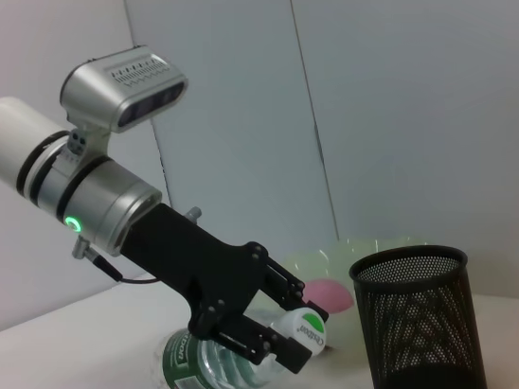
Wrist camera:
Query: From the camera's spot, on which side of the white cap seen at (302, 324) should I tell someone to look for the bottle seen at (190, 366), left or right?
Result: left
Query: Printed on a clear overhead transparency and flipped over, which side of the bottle seen at (190, 366) would the white cap seen at (302, 324) show up on, right or left?
Result: left
